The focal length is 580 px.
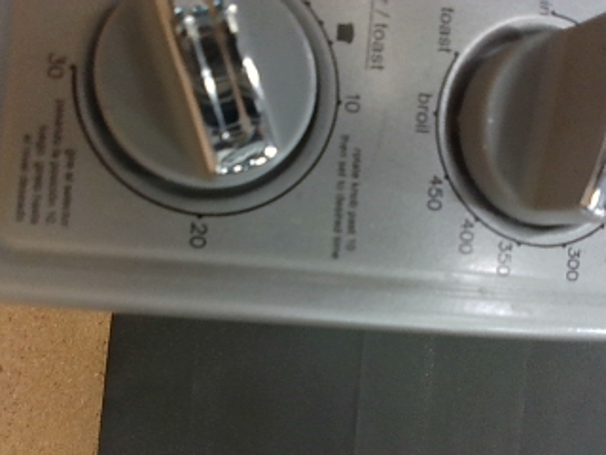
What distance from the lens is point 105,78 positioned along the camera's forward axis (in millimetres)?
91

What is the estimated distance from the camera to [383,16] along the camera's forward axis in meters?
0.10

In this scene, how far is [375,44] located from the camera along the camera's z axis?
10.1 cm

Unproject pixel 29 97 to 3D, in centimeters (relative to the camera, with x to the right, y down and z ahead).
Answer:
(-4.5, -2.0, 9.3)

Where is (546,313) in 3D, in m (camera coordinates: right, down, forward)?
(0.043, 0.016, 0.108)

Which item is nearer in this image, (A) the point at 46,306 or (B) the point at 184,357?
(A) the point at 46,306

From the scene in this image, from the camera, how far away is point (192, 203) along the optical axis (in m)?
0.10

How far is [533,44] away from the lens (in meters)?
0.10

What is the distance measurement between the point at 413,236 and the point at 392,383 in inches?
14.32

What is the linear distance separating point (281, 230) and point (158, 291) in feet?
0.07

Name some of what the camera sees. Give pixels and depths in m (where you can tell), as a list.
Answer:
- temperature knob (540,124): 0.098 m
- timer knob (209,86)

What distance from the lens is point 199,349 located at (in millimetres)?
448

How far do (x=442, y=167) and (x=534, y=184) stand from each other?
1.6 centimetres

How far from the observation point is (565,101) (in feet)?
0.31

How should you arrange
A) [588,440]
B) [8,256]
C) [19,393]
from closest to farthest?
[8,256], [19,393], [588,440]

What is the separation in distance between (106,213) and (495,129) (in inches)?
2.60

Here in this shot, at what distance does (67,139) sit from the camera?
0.09 metres

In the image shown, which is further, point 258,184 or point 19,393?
point 19,393
